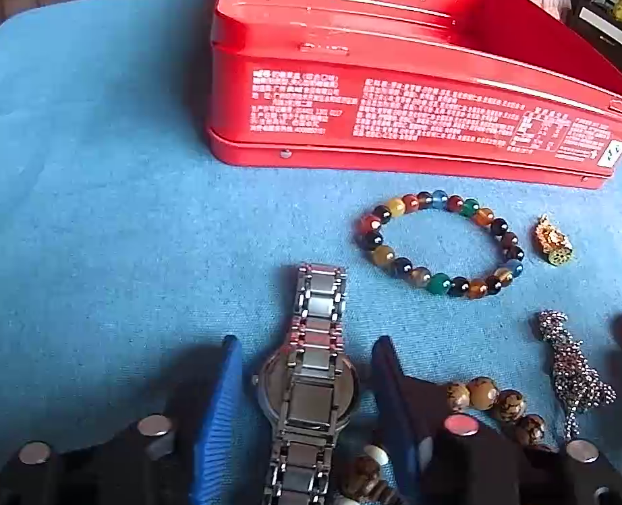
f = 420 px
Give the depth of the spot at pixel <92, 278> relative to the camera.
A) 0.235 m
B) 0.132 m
B)
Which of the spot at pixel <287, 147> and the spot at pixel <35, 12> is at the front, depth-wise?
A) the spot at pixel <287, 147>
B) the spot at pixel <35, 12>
A)
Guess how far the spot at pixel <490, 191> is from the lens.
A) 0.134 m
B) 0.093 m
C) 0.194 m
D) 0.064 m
C)
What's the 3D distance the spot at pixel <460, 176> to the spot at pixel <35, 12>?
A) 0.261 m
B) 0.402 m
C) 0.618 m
B)
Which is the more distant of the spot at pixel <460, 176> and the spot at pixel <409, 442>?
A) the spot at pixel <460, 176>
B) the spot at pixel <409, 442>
A)
